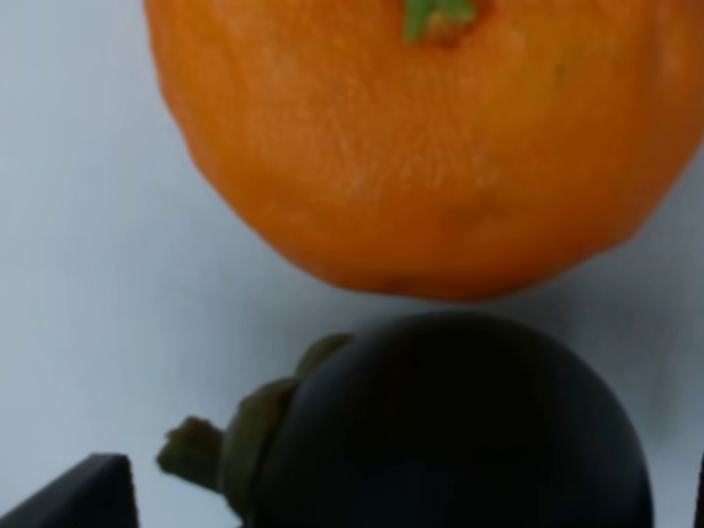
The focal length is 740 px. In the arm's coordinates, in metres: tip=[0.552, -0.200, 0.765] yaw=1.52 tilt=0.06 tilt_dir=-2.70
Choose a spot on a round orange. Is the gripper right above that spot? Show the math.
Round orange: at (432, 136)
Going straight down, the gripper lands at: (418, 401)
Gap right in the image ≈ 0.001 m
Gap up in the image ≈ 0.058 m
Image right, in the arm's axes = (cos(yaw), sin(yaw)) = (cos(1.52), sin(1.52)) = (0.051, 0.999)
Image up, in the arm's axes = (-sin(yaw), cos(yaw)) = (-0.999, 0.051)
Move = gap right * image right + gap up * image up = 0.001 * (0.051, 0.999) + 0.058 * (-0.999, 0.051) = (-0.058, 0.004) m
New position = tip + move = (0.552, -0.200) + (-0.058, 0.004) = (0.494, -0.196) m
Distance to move = sqrt((-0.058)^2 + 0.004^2) = 0.058 m
Lined up (within 0.02 m)? 0.058 >= 0.02, so no
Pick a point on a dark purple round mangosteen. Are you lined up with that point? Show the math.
Dark purple round mangosteen: at (449, 454)
Going straight down, the gripper lands at: (418, 401)
Gap right in the image ≈ 0.003 m
Gap up in the image ≈ 0.019 m (measured parallel to the ground, though from here the point appears below the landing spot)
Image right, in the arm's axes = (cos(yaw), sin(yaw)) = (cos(1.52), sin(1.52)) = (0.051, 0.999)
Image up, in the arm's axes = (-sin(yaw), cos(yaw)) = (-0.999, 0.051)
Move = gap right * image right + gap up * image up = 0.003 * (0.051, 0.999) + 0.019 * (-0.999, 0.051) = (-0.019, 0.004) m
New position = tip + move = (0.552, -0.200) + (-0.019, 0.004) = (0.533, -0.196) m
Distance to move = sqrt((-0.019)^2 + 0.004^2) = 0.019 m
Lined up (within 0.02 m)? 0.019 < 0.02, so yes
